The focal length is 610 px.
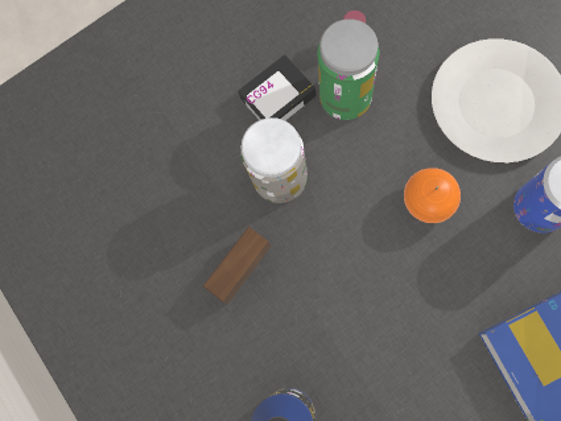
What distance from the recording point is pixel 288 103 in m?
0.795

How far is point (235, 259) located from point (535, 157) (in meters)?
0.403

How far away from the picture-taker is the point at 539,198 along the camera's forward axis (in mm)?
677

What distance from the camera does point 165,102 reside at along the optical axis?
0.841 m

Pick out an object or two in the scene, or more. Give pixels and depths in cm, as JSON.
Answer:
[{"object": "jar", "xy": [275, 160], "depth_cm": 66.9}, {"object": "plate", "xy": [499, 100], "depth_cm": 79.9}, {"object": "box", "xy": [277, 91], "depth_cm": 80.0}]

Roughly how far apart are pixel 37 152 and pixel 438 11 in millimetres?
588

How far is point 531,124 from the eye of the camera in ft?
2.582

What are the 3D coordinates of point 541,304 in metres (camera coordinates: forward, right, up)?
(0.711, 0.300, -0.107)

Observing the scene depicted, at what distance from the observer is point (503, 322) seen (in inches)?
28.17

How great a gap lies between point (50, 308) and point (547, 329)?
602mm

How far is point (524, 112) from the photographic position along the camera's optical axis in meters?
0.792

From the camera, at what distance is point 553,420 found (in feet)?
2.244

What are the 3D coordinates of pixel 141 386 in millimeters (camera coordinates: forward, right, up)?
(763, -169, -213)

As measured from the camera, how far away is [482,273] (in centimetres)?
75.8
